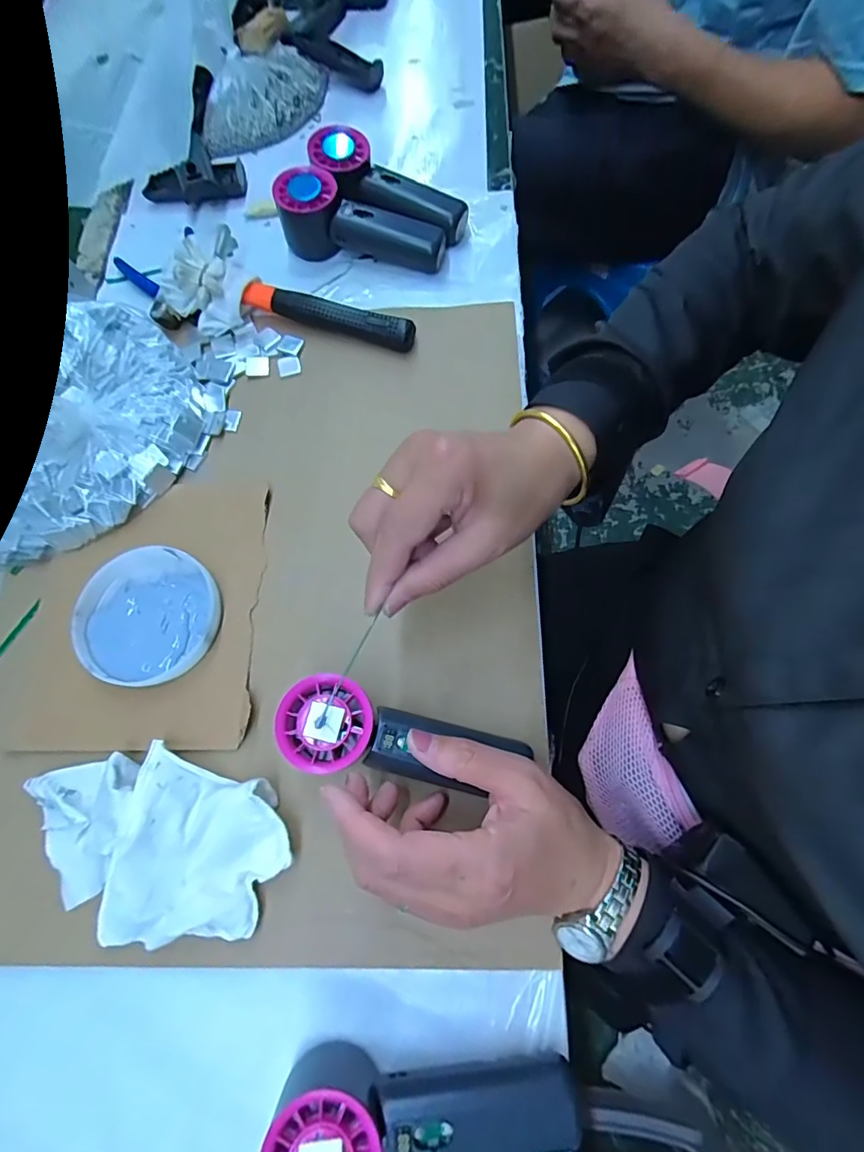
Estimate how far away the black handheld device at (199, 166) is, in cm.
53.3
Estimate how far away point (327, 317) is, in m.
0.44
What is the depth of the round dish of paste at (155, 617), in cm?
36.6
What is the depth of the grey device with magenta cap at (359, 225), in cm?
46.2
